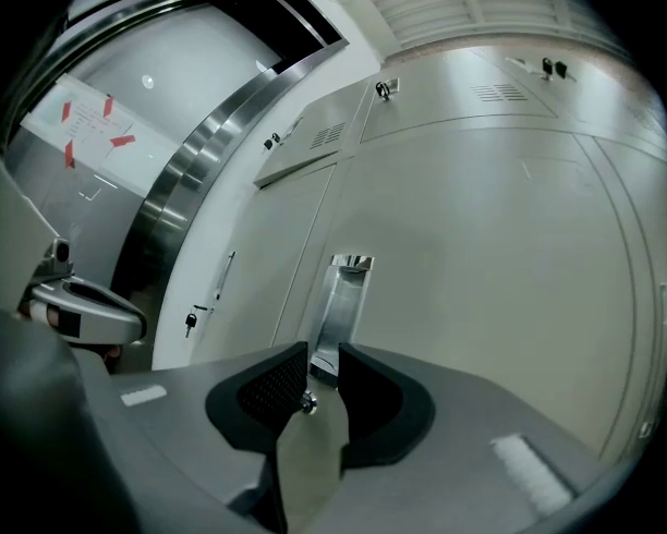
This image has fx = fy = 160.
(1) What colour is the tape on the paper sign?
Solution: Red
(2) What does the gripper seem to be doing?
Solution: It seems to be reaching for the handle of a metal cabinet door.
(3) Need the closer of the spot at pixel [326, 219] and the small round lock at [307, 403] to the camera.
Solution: The small round lock at [307, 403]
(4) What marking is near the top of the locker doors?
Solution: Rows of horizontal vent slots
